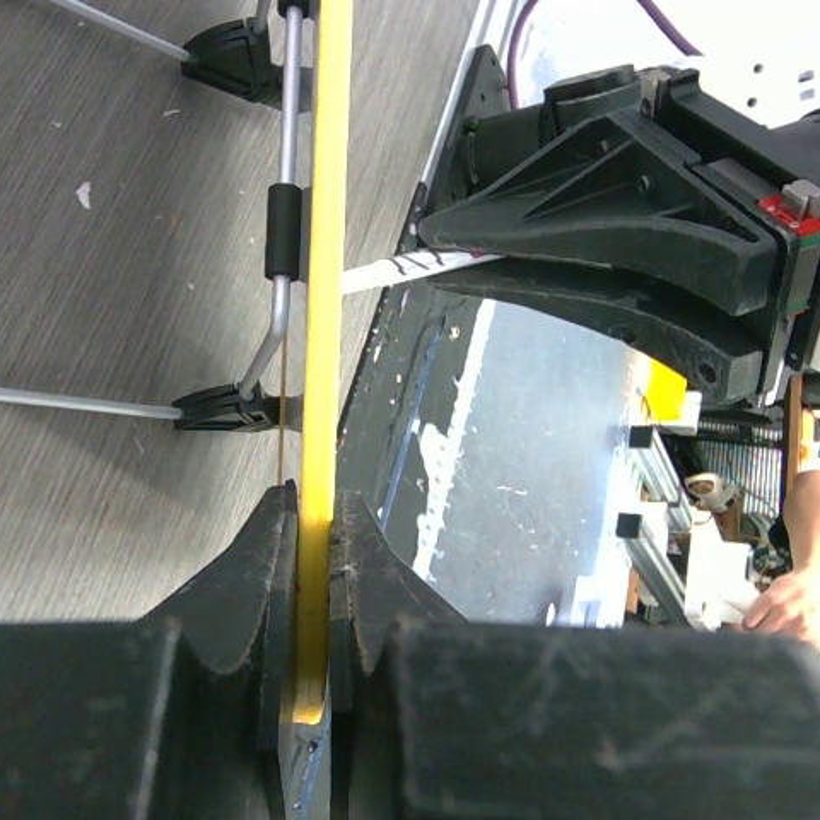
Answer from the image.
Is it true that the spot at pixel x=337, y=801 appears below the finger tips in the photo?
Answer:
yes
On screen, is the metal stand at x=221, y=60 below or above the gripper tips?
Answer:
above
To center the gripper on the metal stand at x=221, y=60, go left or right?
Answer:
left
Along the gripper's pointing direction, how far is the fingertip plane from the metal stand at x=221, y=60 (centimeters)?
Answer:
roughly 24.6 cm
